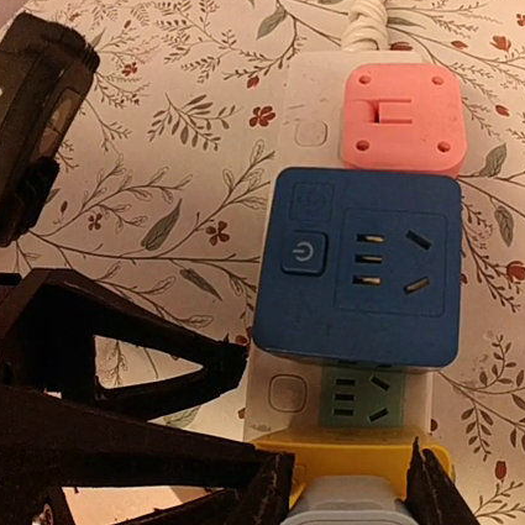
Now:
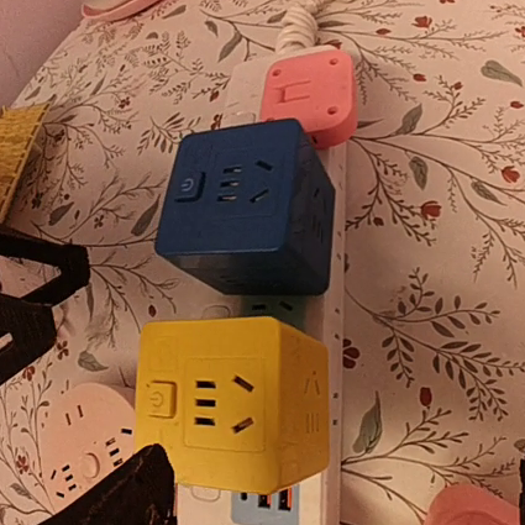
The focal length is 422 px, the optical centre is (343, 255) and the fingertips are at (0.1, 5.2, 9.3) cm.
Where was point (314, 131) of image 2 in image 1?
[426, 172]
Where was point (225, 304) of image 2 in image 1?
[299, 374]
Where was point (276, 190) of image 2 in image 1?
[439, 280]
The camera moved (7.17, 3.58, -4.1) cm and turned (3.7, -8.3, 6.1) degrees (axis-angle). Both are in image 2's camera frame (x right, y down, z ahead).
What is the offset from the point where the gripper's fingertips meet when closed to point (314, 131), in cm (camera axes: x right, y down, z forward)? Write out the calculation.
Same point in image 1: (426, 172)
Lens distortion: small
With the camera's turn undone = (426, 172) rotated by (-3.7, 8.3, -6.1) degrees = (482, 186)
Parallax in x = 482 - 314 = 168 px
Pixels from centre = 482 - 343 = 139 px
Depth = (focal length * move right - pixels from centre * move ahead) / parallax = (422 * 7.17 - 139 * (-4.1)) / 168 = (3025.74 - (-569.9)) / 168 = 3595.64 / 168 = 21.4 cm
Right of the camera ~ -1.5 cm
Down from the camera ~ -6.5 cm
Offset = (right, down, depth) - fingertips = (-1.5, -6.5, 21.4) - (0.1, 5.2, 9.3) = (-1.6, -11.7, 12.1) cm
Between the fingers? no
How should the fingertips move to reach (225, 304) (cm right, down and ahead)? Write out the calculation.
Same point in image 1: (299, 374)
Lens distortion: small
With the camera's turn undone = (299, 374) rotated by (-3.7, 8.3, -6.1) degrees = (375, 404)
Parallax in x = 375 - 225 = 150 px
Pixels from centre = 375 - 343 = 32 px
Depth = (focal length * move right - pixels from centre * move ahead) / parallax = (422 * 7.17 - 32 * (-4.1)) / 150 = (3025.74 - (-131.2)) / 150 = 3156.94 / 150 = 21.0 cm
Right of the camera ~ -6.1 cm
Down from the camera ~ 2.5 cm
Offset = (right, down, depth) - fingertips = (-6.1, 2.5, 21.0) - (0.1, 5.2, 9.3) = (-6.2, -2.7, 11.7) cm
Between the fingers? no
